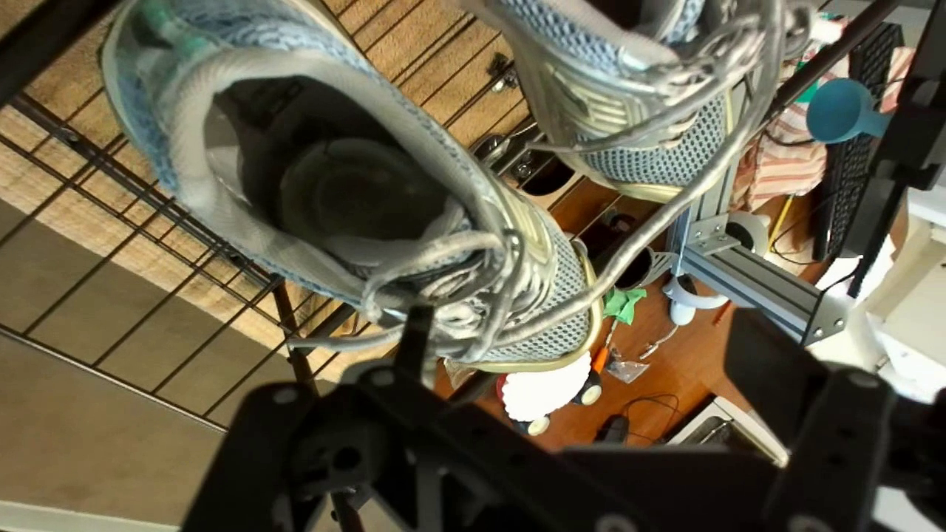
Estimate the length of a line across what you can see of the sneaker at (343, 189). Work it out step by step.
Real span ≈ 6.9 cm
Opposite edges: (270, 269), (419, 109)
Apparent span = √((419 - 270)² + (269 - 109)²) = 219 px
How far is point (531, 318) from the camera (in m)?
0.25
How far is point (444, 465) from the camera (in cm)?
8.9
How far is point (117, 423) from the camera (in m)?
1.41
